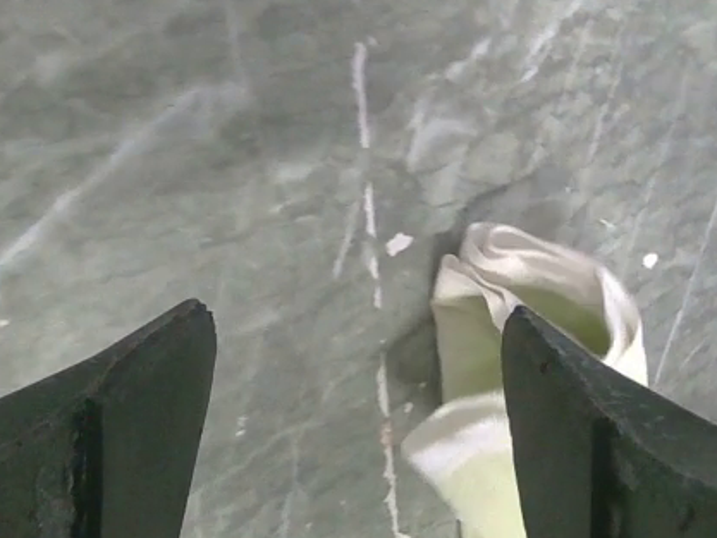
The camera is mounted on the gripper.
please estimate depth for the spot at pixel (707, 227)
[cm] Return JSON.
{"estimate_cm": 29.3}
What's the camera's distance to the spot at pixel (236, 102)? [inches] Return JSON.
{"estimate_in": 7.9}
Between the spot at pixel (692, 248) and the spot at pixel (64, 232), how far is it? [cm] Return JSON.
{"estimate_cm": 23.2}
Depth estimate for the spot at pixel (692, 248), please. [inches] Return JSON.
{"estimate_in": 11.5}
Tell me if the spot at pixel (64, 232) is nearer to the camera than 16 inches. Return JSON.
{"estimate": true}
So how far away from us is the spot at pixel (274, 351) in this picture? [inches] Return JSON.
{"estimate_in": 9.1}
